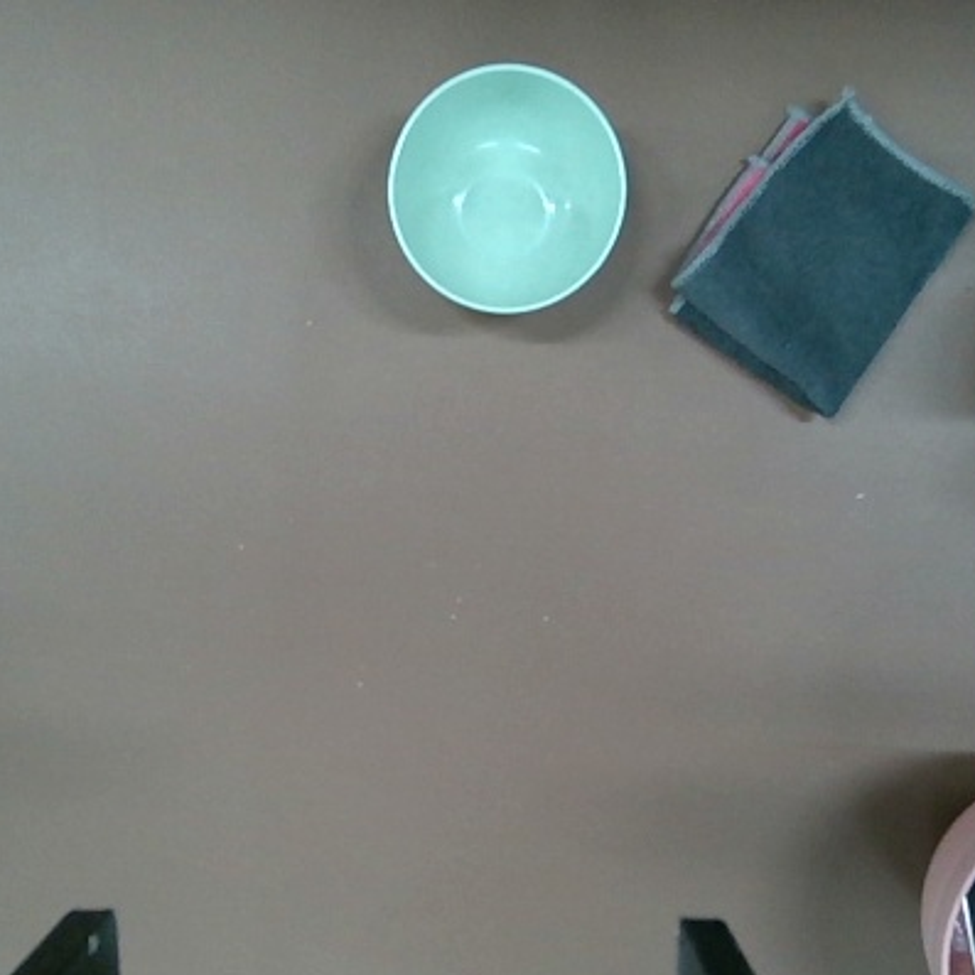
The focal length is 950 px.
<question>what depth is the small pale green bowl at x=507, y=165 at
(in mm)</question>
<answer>Roughly 515 mm from the viewpoint.</answer>
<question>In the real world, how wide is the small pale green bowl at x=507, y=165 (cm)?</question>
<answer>Probably around 12 cm.</answer>
